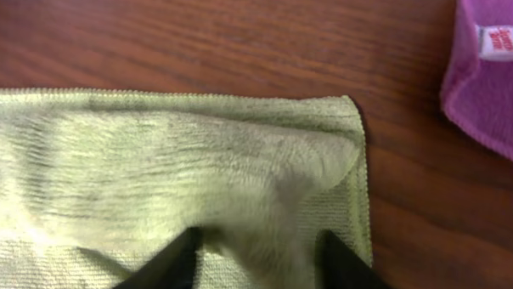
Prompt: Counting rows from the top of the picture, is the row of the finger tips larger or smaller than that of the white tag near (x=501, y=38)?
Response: The row number is larger for the finger tips.

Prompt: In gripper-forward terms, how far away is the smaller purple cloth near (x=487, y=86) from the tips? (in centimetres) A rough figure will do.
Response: Around 6 centimetres forward.

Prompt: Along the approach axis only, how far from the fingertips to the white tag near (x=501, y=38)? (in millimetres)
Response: 66 millimetres.

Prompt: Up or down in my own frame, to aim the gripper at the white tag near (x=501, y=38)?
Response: Go up.

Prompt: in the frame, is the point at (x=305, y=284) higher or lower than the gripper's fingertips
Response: In the frame, the point at (x=305, y=284) appears lower than the gripper's fingertips.

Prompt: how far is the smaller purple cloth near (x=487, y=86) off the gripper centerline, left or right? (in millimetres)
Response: Approximately 108 millimetres to the right.

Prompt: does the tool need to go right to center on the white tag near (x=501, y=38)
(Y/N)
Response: Y

